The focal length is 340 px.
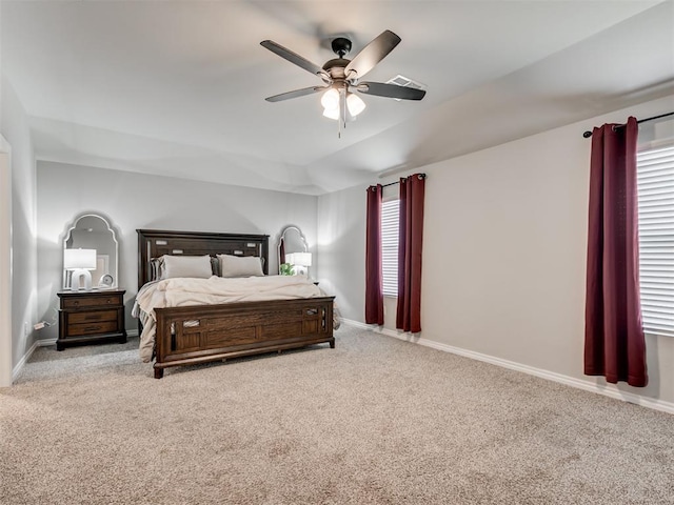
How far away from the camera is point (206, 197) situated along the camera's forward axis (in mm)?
5715

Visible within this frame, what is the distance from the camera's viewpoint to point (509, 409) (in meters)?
2.60

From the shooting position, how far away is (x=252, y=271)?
18.1ft

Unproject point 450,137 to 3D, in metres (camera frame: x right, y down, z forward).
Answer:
(1.30, -1.32, 3.93)

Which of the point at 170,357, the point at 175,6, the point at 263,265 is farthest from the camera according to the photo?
the point at 263,265

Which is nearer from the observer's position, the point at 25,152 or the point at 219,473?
the point at 219,473

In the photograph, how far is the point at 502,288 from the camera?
375cm

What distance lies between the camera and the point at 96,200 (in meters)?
4.82

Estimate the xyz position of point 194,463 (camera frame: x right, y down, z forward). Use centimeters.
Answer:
(-78, 115, 186)

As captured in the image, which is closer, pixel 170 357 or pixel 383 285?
pixel 170 357

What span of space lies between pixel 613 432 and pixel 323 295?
304 centimetres

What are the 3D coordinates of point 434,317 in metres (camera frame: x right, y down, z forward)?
(1.29, 0.85, 4.51)

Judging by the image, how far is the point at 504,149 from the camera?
147 inches

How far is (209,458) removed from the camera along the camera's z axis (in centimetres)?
191

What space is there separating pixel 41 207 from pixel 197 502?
4.68 metres

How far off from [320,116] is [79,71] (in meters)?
2.21

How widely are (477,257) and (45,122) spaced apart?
5.23 m

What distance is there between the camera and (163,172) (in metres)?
5.26

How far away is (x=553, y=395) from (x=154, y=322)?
367cm

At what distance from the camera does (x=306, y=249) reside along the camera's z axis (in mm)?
6707

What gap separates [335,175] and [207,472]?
15.6ft

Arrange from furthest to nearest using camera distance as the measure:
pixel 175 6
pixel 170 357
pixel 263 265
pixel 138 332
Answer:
pixel 263 265 → pixel 138 332 → pixel 170 357 → pixel 175 6

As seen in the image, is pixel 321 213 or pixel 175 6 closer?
pixel 175 6
